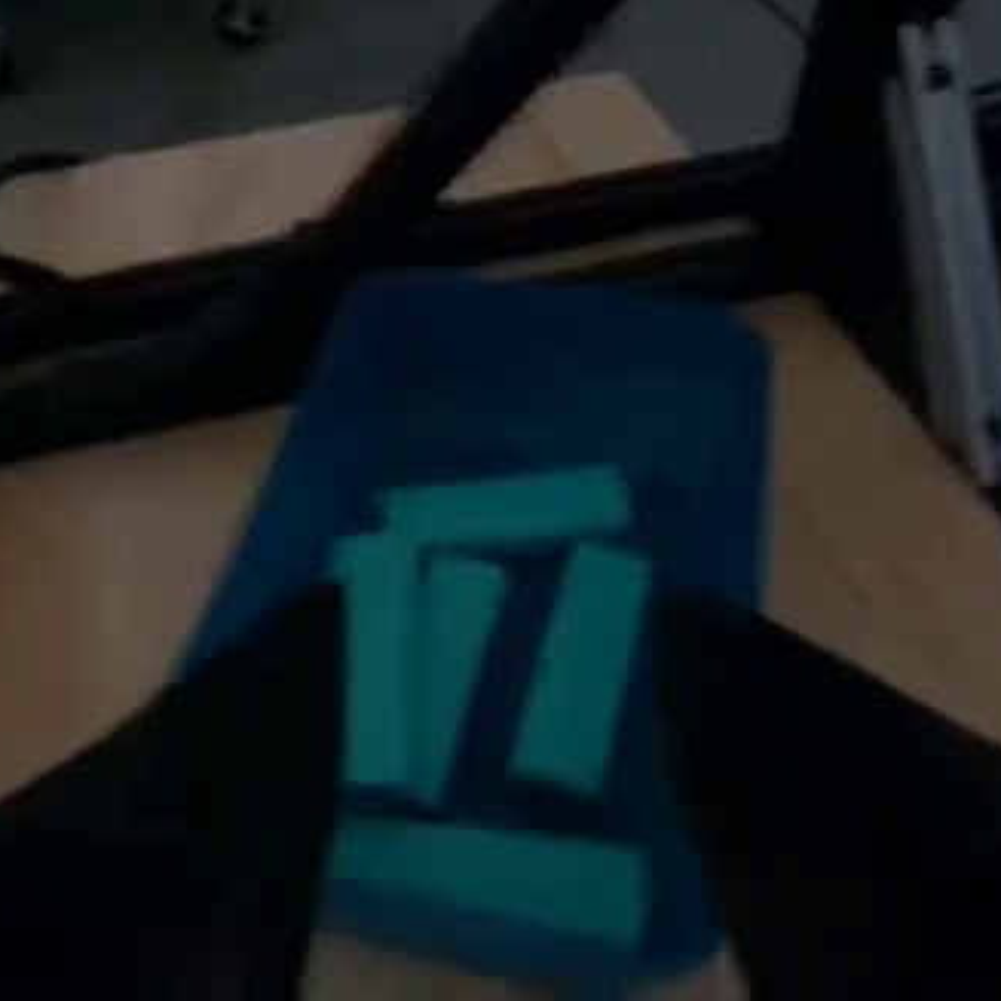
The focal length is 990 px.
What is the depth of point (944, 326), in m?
0.339
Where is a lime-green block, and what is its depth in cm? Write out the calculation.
Pixel: (561, 883)
Edges: (482, 910), (502, 830)
Size in pixels = sqrt((502 - 482)**2 + (910 - 830)**2) = 82 px
Physical size ~ 1.8 cm
Distance from the camera = focal length * physical size / size in pixels = 990 * 1.8 / 82 = 21.7 cm
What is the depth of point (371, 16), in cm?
220.7
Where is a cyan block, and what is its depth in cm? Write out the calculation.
Pixel: (561, 757)
Edges: (539, 657), (625, 678)
Size in pixels = sqrt((625 - 539)**2 + (678 - 657)**2) = 89 px
Physical size ~ 2.3 cm
Distance from the camera = focal length * physical size / size in pixels = 990 * 2.3 / 89 = 25.6 cm
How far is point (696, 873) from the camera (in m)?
0.236
